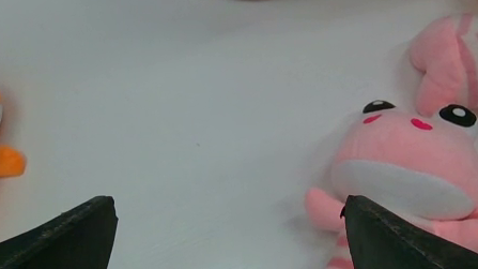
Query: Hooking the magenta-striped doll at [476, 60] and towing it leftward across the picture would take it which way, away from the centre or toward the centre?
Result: toward the centre
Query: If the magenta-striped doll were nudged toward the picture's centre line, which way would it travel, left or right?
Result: left
